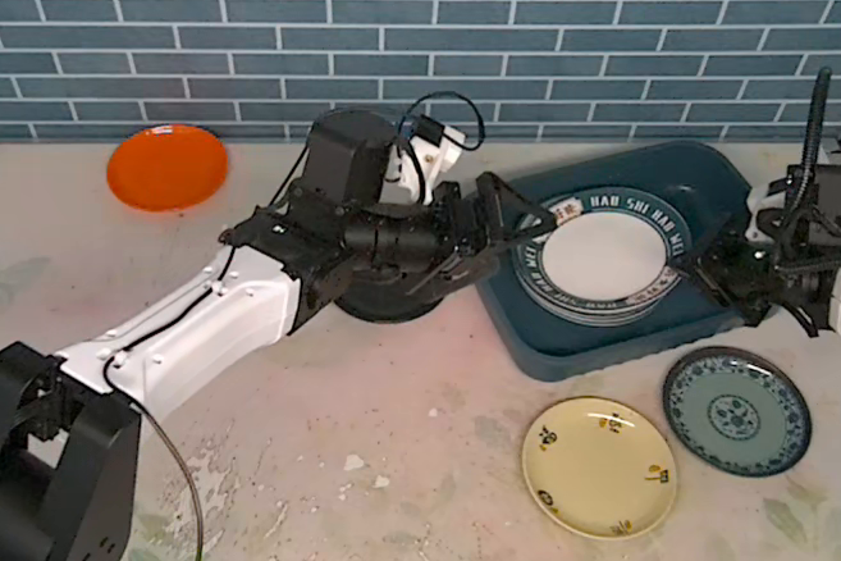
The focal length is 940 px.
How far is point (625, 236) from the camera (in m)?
1.092
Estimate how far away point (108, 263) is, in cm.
113.9
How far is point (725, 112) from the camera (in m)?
1.252
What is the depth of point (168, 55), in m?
1.181
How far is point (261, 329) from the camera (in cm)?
63.8
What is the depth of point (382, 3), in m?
1.117
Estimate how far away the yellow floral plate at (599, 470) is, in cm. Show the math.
Edge pixels: (599, 396), (599, 543)
Physical size ≈ 15.1 cm
Size in pixels = 543 - 396 = 147 px
Depth = focal length * physical size / size in pixels = 940 * 15.1 / 147 = 96.6 cm
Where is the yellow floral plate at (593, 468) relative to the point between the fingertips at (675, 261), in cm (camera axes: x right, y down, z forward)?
-9.8, 20.7, -4.7
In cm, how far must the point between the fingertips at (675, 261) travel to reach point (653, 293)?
5.2
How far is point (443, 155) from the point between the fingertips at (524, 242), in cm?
10.6
